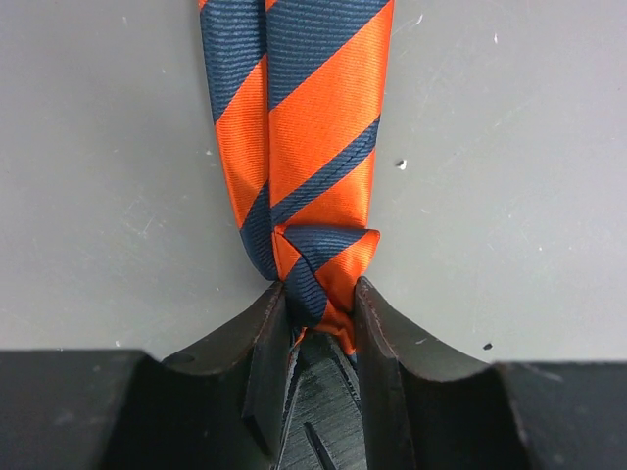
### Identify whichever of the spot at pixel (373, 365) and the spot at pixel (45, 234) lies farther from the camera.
spot at pixel (45, 234)

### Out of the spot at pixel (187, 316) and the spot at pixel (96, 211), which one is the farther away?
spot at pixel (187, 316)

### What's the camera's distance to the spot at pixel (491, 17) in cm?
11.5

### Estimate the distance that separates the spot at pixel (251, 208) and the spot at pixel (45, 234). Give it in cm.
6.8

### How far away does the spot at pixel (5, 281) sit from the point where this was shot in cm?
13.0

